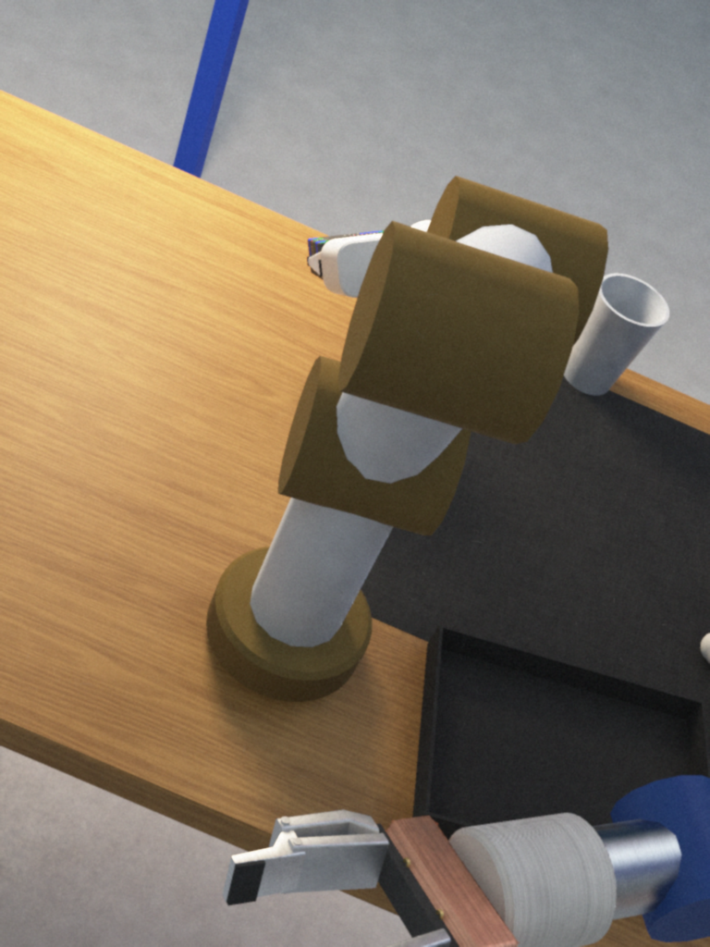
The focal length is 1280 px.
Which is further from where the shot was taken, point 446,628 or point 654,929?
point 446,628

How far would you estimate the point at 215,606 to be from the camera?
0.86 meters

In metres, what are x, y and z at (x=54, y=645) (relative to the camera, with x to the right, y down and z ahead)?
(-0.196, 0.112, 0.837)

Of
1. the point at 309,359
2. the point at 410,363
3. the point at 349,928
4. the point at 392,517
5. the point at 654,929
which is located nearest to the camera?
the point at 410,363

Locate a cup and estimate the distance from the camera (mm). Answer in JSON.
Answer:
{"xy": [615, 333], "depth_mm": 1128}

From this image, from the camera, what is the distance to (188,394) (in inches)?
40.44

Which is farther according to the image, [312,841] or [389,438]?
[389,438]

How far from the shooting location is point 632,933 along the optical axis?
0.83 m

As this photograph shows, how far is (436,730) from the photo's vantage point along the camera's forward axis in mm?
883

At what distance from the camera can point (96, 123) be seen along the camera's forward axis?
2.47 m

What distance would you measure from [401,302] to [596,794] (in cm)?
45.7

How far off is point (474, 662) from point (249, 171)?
1.77m

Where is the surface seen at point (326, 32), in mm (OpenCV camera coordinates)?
(-66, -1025, 2984)

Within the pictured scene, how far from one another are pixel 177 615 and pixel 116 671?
0.06 m

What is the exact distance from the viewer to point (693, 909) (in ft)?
2.13

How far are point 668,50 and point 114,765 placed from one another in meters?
3.20

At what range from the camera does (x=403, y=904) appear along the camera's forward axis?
60.6 cm

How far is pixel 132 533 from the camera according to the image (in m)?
0.92
